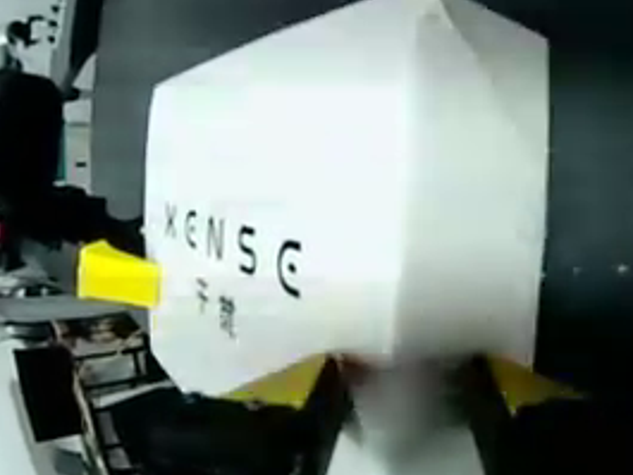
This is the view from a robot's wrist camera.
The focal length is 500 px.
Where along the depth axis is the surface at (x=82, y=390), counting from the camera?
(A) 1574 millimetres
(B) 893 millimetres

A

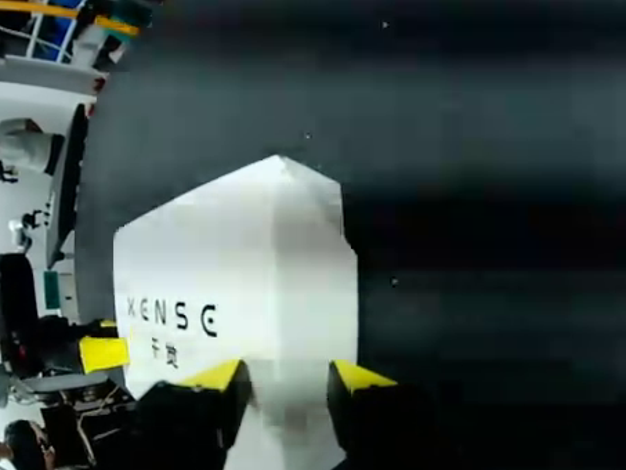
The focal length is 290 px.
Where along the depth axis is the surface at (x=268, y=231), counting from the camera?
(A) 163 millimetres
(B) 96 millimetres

B

